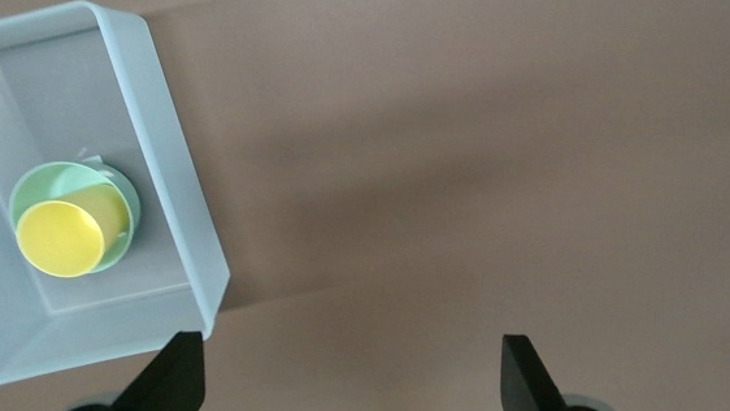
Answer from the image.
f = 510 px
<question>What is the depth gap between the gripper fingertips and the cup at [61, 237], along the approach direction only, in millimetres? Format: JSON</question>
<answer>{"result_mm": 303}</answer>
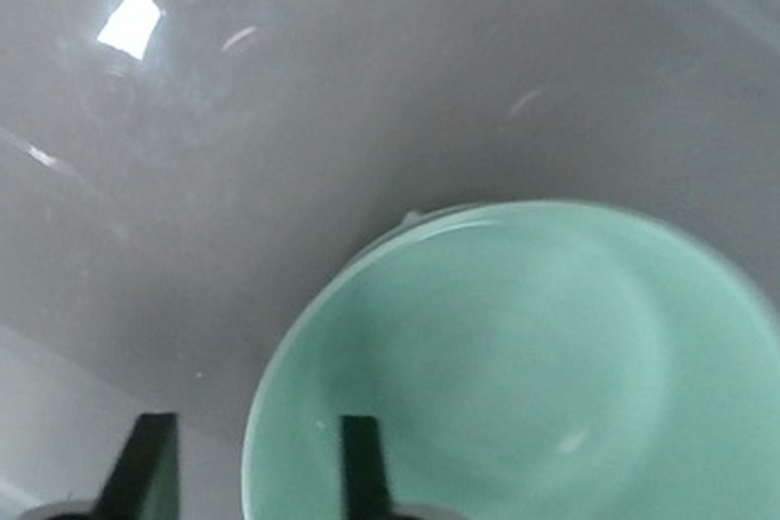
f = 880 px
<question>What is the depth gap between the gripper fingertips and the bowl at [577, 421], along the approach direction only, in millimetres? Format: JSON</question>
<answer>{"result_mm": 62}</answer>
